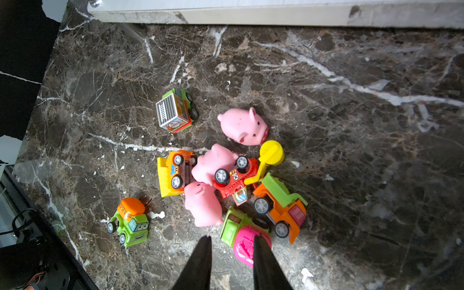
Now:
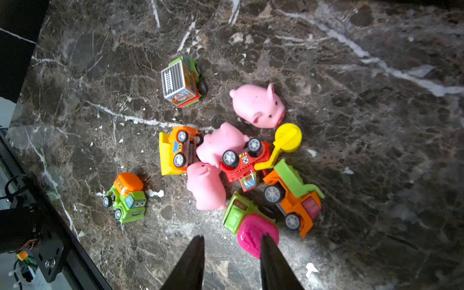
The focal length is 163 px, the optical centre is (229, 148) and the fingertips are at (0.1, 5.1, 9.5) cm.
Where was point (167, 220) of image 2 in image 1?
[169, 240]
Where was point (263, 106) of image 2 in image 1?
[246, 127]
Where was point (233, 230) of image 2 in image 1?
[230, 244]
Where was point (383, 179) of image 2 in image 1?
[360, 182]
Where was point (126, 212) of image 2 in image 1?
[130, 236]
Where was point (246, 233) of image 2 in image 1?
[241, 245]
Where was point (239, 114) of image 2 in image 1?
[227, 135]
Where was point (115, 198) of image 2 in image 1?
[119, 223]
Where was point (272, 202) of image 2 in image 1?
[262, 213]
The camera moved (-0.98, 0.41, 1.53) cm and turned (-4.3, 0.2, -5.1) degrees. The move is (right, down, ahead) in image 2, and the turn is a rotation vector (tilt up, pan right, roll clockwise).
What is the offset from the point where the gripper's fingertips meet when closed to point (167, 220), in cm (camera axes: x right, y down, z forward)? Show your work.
In image 1: (169, 240)
Lens distortion: small
Without the rotation = (169, 240) rotated by (4.3, -0.2, 5.1) degrees = (163, 219)
Parallax in x = 163 - 167 = -4 px, too small to triangulate
Depth by eye ≈ 19.1 cm
Right of the camera ≈ -7.3 cm
Down from the camera ≈ 7.8 cm
Offset = (right, down, depth) - fingertips = (-7.3, 7.8, 19.1) - (0.1, 5.1, 9.5) = (-7.4, 2.7, 9.6) cm
Between the fingers? no
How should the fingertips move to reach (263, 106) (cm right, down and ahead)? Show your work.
In image 1: (246, 127)
Lens distortion: small
Without the rotation = (246, 127) rotated by (4.3, -0.2, 5.1) degrees = (248, 116)
Parallax in x = 248 - 263 = -15 px
Pixels from centre = 248 - 229 = 19 px
Depth = (focal length · move right - pixels from centre · move ahead) / parallax = (163 · (-0.98) - 19 · 1.53) / (-15) = (-159.74 - 29.07) / (-15) = -188.81 / (-15) = 12.6 cm
Right of the camera ≈ 2.6 cm
Down from the camera ≈ -3.0 cm
Offset = (right, down, depth) - fingertips = (2.6, -3.0, 12.6) - (0.1, 5.1, 9.5) = (2.5, -8.1, 3.1) cm
Between the fingers? no
